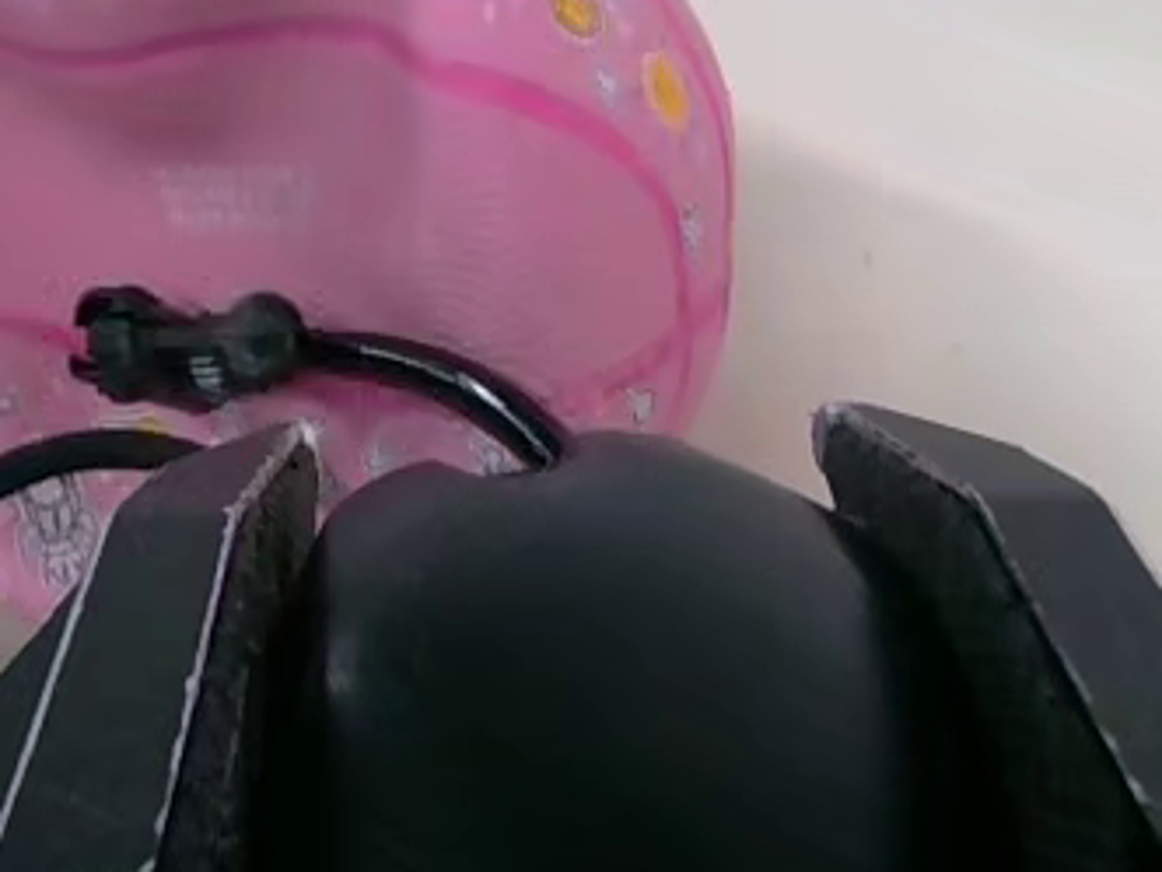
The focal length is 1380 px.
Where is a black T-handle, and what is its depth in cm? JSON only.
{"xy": [593, 807], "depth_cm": 6.4}
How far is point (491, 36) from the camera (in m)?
0.193
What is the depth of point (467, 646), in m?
0.071
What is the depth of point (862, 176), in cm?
38.3
